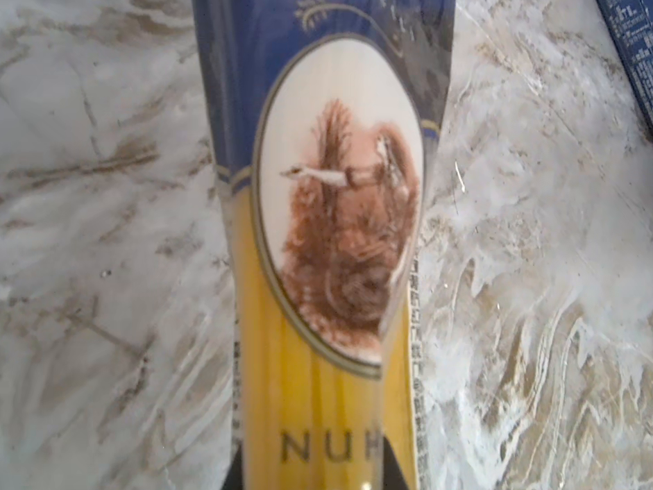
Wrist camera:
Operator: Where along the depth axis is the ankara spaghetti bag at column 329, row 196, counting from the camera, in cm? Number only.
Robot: 8
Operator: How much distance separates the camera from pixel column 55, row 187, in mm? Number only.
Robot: 193
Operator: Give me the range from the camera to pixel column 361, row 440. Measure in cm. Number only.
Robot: 7
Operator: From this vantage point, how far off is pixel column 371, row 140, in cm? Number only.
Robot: 8
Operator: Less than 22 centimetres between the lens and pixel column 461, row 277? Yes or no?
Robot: No
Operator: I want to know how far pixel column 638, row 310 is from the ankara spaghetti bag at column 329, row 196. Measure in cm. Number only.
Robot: 36
